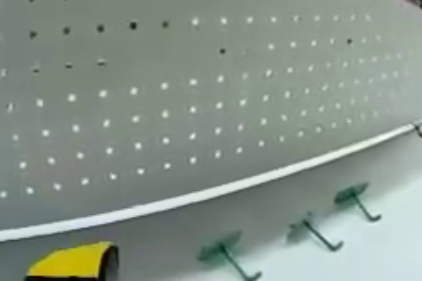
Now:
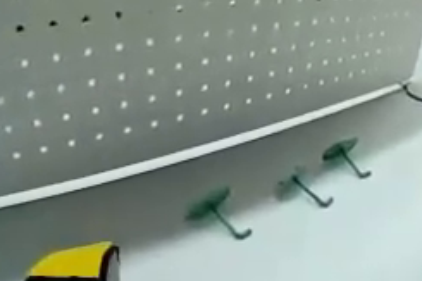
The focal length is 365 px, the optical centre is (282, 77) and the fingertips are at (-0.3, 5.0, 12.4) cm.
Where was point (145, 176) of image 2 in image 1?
[157, 216]
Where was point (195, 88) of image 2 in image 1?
[208, 132]
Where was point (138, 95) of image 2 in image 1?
[152, 137]
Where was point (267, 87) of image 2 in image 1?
[280, 130]
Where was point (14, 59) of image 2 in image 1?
[29, 98]
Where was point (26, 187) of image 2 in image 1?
[39, 221]
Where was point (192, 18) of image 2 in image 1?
[206, 62]
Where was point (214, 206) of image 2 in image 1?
[225, 248]
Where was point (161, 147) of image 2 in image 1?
[173, 188]
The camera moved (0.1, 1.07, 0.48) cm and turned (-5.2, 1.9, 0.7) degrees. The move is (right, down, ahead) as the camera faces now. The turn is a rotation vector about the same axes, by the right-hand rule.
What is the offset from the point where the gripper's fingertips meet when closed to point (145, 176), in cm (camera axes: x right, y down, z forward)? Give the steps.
Same point in image 1: (157, 216)
Lens distortion: too large to triangulate
Depth ≈ 31.8 cm
Right of the camera ≈ -12.9 cm
Down from the camera ≈ 9.4 cm
From the fingertips = (right, down, depth) − fingertips = (-12.9, 9.4, 31.8) − (-0.3, 5.0, 12.4) = (-12.6, 4.4, 19.4) cm
Between the fingers? no
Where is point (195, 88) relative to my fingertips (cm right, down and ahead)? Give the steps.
Same point in image 1: (208, 132)
Lens distortion: small
Corrected for the turn = (208, 132) rotated by (5.2, -1.9, -0.7) degrees = (197, 100)
Parallax in y = 100 − 88 = 12 px
Pixels from centre = 100 − 77 = 23 px
Depth = (focal length × move down − pixels from centre × move ahead) / parallax = (365 × 1.07 − 23 × 0.48) / 12 = (390.55 − 11.04) / 12 = 379.51 / 12 = 31.6 cm
Right of the camera ≈ -7.7 cm
Down from the camera ≈ 1.0 cm
From the fingertips = (right, down, depth) − fingertips = (-7.7, 1.0, 31.6) − (-0.3, 5.0, 12.4) = (-7.4, -4.0, 19.2) cm
Between the fingers? no
